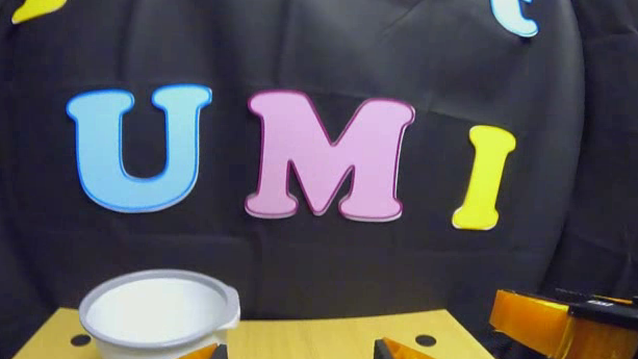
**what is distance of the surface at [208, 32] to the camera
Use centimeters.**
~41.9 cm

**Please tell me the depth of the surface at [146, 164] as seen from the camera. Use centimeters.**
~46.3 cm

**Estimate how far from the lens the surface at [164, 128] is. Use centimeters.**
~45.7 cm

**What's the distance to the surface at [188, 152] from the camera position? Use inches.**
~18.5 in

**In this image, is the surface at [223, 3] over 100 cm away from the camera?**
no

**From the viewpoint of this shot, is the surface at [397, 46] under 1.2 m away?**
yes

